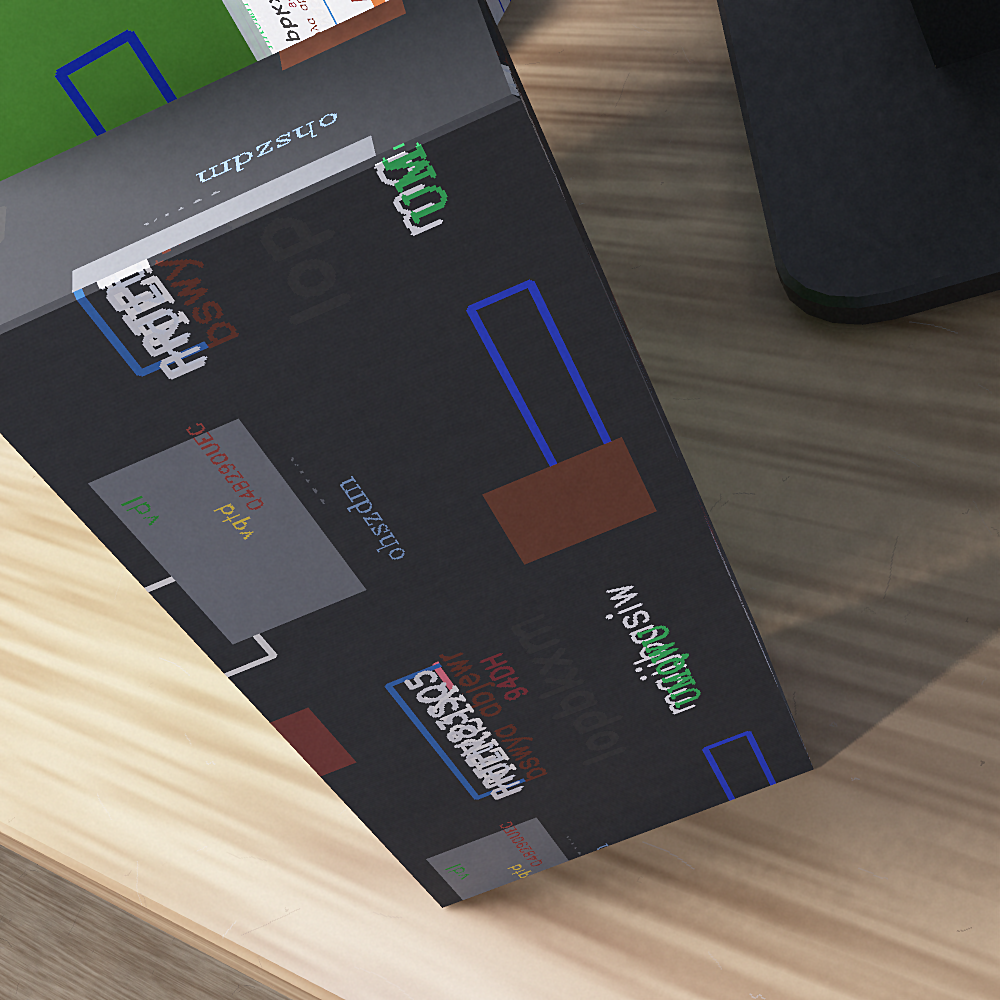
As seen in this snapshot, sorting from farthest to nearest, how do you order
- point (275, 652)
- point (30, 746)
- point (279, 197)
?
point (30, 746) > point (275, 652) > point (279, 197)

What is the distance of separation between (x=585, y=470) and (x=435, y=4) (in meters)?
0.074

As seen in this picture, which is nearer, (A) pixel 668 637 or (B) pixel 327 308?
(B) pixel 327 308

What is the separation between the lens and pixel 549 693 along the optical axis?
278 millimetres

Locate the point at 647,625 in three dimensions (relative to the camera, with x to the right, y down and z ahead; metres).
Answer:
(0.026, 0.022, 0.269)

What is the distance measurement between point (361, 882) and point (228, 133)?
0.188 meters

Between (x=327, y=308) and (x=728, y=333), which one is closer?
(x=327, y=308)

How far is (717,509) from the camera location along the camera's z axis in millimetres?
367

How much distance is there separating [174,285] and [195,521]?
4.4 cm

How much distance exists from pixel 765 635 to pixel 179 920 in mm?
150

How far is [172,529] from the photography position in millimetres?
231

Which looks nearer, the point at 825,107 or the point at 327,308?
the point at 327,308

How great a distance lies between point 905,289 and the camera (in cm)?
37.6

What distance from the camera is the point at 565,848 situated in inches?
12.51

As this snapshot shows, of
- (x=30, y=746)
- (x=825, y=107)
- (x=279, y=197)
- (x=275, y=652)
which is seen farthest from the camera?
(x=825, y=107)

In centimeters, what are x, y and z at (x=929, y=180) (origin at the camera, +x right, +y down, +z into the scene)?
(11.2, -8.3, 39.5)

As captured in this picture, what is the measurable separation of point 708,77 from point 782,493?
17.2 centimetres

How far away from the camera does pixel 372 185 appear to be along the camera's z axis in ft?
0.636

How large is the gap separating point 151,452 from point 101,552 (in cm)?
23.1

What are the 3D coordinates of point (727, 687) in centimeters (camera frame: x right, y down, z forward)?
(4.3, 3.6, 28.7)

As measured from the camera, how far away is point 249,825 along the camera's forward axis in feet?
1.179

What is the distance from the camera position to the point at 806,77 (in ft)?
1.444

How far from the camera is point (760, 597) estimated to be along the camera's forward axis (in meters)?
0.346
